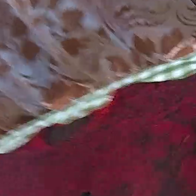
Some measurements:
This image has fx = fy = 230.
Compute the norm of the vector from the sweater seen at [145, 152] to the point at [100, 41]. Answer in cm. approx. 24.9 cm
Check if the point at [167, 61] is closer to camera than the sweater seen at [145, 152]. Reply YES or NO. NO
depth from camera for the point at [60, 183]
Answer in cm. approx. 24.2 cm
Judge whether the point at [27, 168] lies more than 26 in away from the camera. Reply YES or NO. NO
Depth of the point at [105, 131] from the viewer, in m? approx. 0.269 m
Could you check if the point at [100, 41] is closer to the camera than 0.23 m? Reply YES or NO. NO
